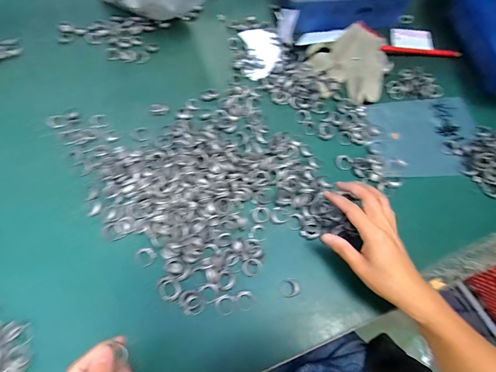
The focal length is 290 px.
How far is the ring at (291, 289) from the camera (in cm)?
36.1
